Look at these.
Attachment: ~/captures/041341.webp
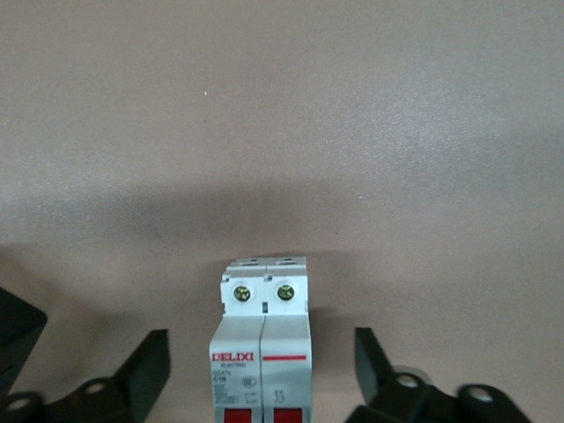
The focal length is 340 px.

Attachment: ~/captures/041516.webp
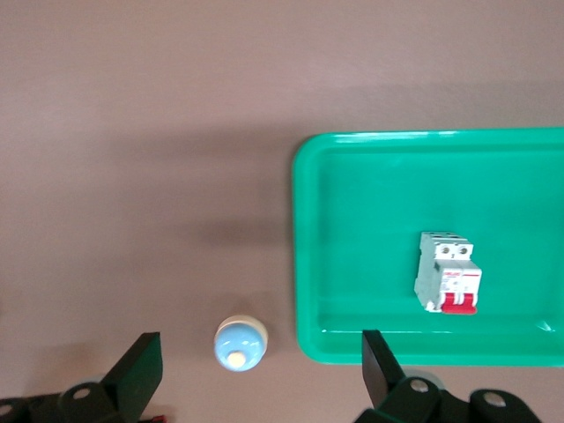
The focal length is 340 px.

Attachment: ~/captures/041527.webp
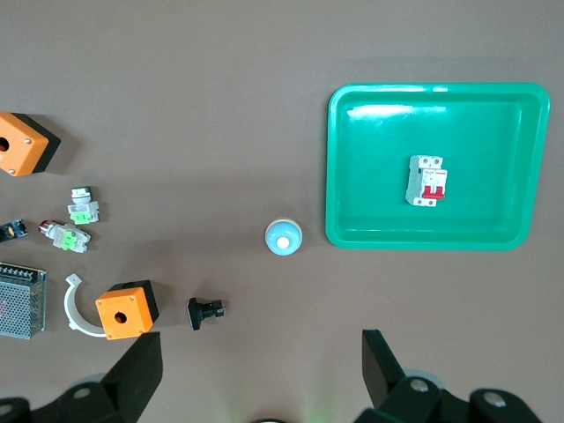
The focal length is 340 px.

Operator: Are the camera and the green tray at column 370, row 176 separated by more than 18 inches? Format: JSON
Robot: {"answer": true}
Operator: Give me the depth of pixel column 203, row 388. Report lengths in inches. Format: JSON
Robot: {"answer_in": 27.2}
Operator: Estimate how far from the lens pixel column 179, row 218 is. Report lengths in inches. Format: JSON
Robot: {"answer_in": 24.0}
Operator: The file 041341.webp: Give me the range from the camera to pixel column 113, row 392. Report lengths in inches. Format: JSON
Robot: {"answer_in": 4.1}
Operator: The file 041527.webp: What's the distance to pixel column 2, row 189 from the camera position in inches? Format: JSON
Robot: {"answer_in": 24.1}
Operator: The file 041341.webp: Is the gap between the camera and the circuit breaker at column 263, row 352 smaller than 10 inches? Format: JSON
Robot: {"answer": true}
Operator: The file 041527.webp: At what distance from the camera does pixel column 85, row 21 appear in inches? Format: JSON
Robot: {"answer_in": 21.3}
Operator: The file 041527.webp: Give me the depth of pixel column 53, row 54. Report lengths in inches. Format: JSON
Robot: {"answer_in": 21.8}
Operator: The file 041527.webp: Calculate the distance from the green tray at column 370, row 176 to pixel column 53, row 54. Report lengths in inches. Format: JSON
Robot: {"answer_in": 22.1}
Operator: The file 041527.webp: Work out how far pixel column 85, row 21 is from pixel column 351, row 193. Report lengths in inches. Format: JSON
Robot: {"answer_in": 20.2}
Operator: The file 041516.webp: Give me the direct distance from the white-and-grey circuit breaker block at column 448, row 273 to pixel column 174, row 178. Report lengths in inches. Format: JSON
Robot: {"answer_in": 11.9}
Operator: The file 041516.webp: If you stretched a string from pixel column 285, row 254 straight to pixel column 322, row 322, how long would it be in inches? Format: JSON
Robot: {"answer_in": 3.9}
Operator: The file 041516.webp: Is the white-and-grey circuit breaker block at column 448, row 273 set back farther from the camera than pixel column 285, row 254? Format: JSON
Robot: {"answer": false}
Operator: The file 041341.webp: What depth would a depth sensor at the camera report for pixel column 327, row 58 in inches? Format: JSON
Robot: {"answer_in": 6.9}
